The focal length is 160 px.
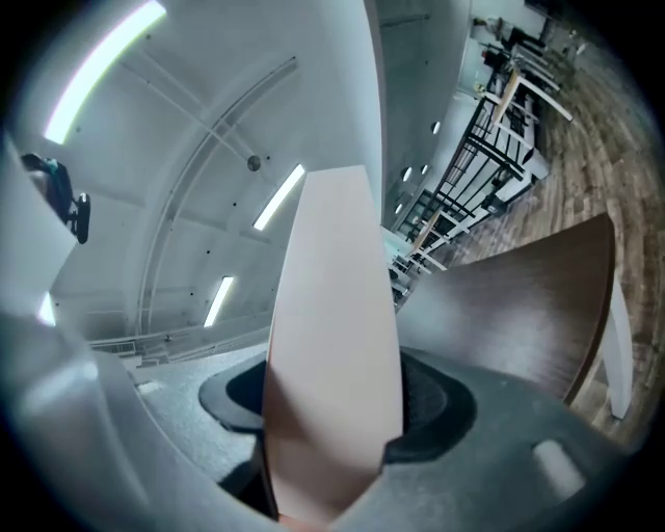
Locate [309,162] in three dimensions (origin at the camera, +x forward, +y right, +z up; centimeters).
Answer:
(323.3, -55.5, 241.7)

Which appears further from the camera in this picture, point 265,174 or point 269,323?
point 269,323

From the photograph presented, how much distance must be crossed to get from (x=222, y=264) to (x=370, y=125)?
3918 mm

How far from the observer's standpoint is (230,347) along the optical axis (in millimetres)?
3539

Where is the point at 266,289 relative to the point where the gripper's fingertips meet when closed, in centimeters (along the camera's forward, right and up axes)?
(503.7, -228.3, -72.3)

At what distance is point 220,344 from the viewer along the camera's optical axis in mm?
3096

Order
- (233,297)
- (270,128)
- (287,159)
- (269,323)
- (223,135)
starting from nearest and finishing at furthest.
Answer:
1. (223,135)
2. (270,128)
3. (287,159)
4. (233,297)
5. (269,323)

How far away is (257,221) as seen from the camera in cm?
222.7

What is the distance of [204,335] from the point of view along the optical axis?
10.209 ft

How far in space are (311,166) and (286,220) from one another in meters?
1.496

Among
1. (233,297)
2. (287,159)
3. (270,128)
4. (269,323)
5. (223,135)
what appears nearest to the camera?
(223,135)

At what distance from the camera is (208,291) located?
306.8 centimetres

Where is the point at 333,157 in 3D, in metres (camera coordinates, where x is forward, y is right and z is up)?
(3.501, -0.002, 2.764)

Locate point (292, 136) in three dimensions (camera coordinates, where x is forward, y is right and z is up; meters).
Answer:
(2.453, -0.776, 2.493)

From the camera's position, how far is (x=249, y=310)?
4972 millimetres

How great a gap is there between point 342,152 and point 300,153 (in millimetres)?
939

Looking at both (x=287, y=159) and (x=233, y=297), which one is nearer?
(x=287, y=159)

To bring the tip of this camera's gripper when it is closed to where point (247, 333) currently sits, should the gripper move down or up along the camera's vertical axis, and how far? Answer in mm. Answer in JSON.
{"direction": "down", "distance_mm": 1900}

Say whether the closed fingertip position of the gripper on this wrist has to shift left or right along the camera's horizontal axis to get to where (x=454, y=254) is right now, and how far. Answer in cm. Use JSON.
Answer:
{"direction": "right", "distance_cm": 243.6}

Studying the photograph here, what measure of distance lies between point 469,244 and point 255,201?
408.0cm

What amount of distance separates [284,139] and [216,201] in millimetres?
1648

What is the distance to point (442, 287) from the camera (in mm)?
489

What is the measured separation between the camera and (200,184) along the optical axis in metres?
1.776

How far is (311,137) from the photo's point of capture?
2770mm

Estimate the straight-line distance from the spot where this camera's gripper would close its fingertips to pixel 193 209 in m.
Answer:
2.994

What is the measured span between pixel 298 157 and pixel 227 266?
2892mm

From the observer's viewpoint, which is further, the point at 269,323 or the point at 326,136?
the point at 269,323
